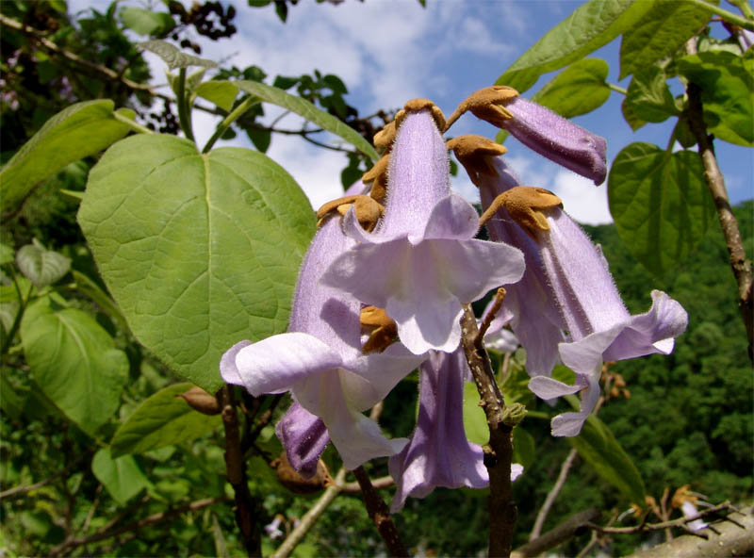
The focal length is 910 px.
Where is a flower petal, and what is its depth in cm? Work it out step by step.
Location: (283, 362)
Endpoints: (238, 371), (336, 352)
Size in pixels = √((336 - 238)² + (371 - 352)²) = 100 px
True size ≈ 2.0 cm
Depth = focal length · true size / size in pixels = 910 · 2.0 / 100 = 18.2 cm
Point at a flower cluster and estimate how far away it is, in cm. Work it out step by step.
Location: (424, 290)
Endpoints: (281, 437), (601, 158)
Size in pixels = √((601 - 281)² + (437 - 158)²) = 425 px
True size ≈ 9.8 cm
Depth = focal length · true size / size in pixels = 910 · 9.8 / 425 = 21.0 cm
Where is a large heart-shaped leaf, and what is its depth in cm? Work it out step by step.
Location: (195, 246)
Endpoints: (131, 139), (252, 338)
Size in pixels = √((252 - 131)² + (338 - 139)²) = 233 px
True size ≈ 5.9 cm
Depth = focal length · true size / size in pixels = 910 · 5.9 / 233 = 23.0 cm
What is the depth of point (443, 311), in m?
0.196
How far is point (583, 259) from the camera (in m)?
0.218
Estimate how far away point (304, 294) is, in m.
0.208
